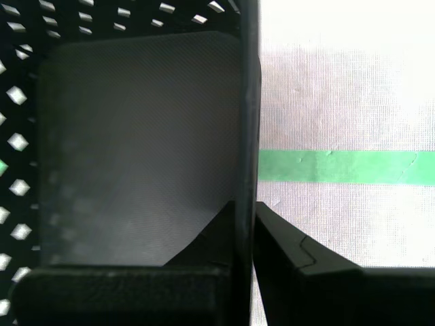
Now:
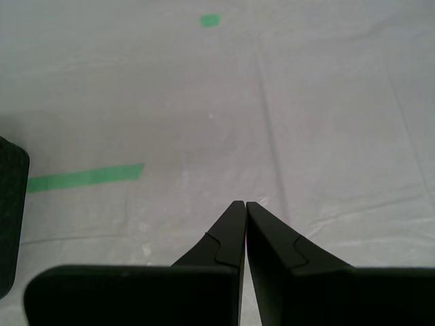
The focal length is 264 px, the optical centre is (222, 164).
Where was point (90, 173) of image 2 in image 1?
[412, 160]
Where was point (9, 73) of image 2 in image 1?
out of view
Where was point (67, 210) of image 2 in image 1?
[356, 231]
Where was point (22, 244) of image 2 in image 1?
hidden
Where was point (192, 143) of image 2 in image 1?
out of view
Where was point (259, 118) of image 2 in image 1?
out of view
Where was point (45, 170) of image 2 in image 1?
[307, 139]
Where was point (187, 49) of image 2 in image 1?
out of view
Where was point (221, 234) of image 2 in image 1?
on the gripper
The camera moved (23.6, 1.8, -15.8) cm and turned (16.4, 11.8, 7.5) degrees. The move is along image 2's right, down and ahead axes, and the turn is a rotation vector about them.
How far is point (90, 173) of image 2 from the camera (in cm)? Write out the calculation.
Match in image 1: (412, 160)
Lens distortion: small
Corrected for the turn = (412, 160) rotated by (-16.4, -11.8, -7.5) degrees = (345, 214)
Shift in x = 345 - 90 = 255 px
Pixels from centre = 345 - 222 = 123 px
Depth = (focal length · move right - pixels from centre · move ahead) / shift = (264 · 23.6 - 123 · (-15.8)) / 255 = (6230.4 - (-1943.4)) / 255 = 8173.8 / 255 = 32.1 cm
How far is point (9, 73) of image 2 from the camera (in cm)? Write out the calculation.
Match in image 1: out of view, so can't triangulate
Depth ≈ 35.6 cm
